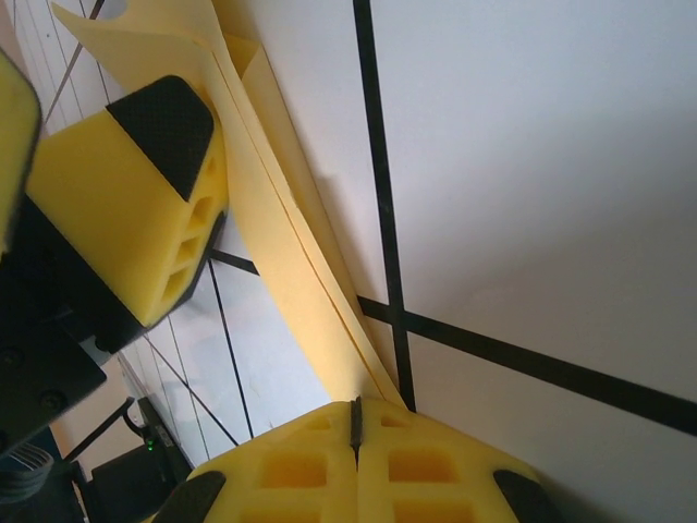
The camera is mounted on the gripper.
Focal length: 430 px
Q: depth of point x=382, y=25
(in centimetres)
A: 6.2 centimetres
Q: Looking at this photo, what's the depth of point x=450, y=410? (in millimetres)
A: 74 millimetres
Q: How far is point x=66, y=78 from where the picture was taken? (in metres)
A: 0.297 metres
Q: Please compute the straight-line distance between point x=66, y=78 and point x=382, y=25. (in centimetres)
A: 32.4 centimetres
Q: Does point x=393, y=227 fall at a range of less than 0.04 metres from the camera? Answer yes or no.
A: No
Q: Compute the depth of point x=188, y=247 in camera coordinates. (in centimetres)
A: 12.0 centimetres
